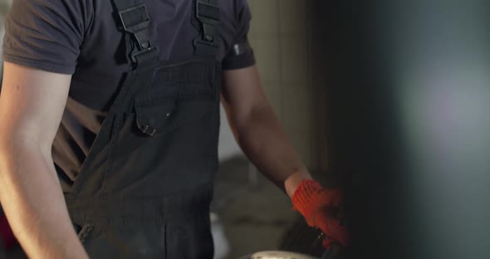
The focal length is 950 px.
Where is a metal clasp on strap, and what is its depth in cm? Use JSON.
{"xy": [138, 31], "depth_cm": 182.5}
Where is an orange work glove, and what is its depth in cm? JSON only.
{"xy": [321, 210], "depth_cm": 178.9}
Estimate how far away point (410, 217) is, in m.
1.087
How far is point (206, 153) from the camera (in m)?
2.068
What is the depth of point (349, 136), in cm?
108.3
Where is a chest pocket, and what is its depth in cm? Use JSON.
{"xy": [171, 113], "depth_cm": 196.0}
